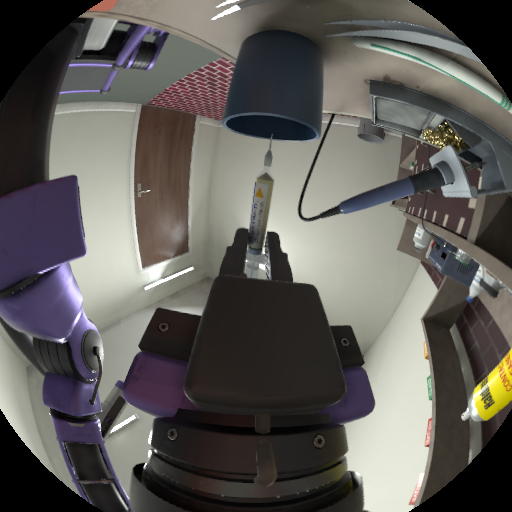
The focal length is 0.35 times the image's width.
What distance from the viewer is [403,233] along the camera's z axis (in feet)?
1.906

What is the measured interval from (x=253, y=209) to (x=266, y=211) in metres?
0.011

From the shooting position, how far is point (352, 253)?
1.662m

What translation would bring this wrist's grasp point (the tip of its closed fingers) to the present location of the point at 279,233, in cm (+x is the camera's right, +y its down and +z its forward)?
(27.7, -24.8, 193.0)

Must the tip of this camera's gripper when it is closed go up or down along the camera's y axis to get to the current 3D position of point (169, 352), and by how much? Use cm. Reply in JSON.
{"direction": "down", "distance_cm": 4.8}

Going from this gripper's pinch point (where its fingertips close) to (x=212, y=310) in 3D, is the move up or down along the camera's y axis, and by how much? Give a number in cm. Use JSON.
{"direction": "down", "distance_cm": 3.0}

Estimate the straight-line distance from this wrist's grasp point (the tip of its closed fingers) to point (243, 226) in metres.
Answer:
2.247

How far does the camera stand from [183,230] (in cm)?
238.2

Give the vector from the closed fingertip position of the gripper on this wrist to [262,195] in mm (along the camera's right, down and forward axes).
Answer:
(4, -30, -33)

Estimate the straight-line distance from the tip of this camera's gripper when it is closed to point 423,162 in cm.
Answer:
66.9

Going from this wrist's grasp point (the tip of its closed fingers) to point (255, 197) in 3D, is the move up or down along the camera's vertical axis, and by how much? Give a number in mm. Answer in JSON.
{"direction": "up", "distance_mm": 30}

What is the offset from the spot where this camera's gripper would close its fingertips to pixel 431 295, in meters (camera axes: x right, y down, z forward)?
(1.293, 0.308, 0.680)

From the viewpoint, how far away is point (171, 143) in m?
1.695

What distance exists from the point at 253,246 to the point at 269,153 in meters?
0.080

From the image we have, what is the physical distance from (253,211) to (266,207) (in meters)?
0.011

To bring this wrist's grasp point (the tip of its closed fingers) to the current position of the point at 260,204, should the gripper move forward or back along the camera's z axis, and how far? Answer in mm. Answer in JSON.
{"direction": "back", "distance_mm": 29}

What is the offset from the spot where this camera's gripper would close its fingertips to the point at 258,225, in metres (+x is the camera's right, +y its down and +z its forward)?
(0.001, -0.008, -0.020)

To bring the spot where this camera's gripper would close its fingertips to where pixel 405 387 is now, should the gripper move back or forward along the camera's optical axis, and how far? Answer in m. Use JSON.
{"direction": "forward", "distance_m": 0.457}

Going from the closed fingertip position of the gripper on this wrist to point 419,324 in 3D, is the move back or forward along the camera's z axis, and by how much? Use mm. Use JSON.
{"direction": "forward", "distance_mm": 703}

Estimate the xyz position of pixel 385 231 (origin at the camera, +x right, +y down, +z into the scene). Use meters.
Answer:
(1.240, -0.235, 1.400)
